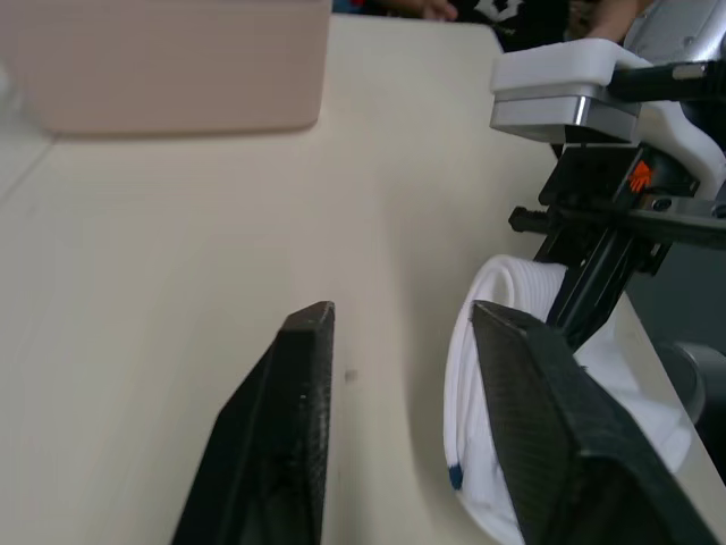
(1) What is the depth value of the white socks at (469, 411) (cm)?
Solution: Roughly 16 centimeters.
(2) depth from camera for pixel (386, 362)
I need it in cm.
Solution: The depth is 22 centimeters.
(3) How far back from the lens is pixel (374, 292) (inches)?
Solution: It's about 10 inches away.
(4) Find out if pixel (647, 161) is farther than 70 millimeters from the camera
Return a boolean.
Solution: True
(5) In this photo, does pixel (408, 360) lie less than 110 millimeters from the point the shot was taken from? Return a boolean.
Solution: False
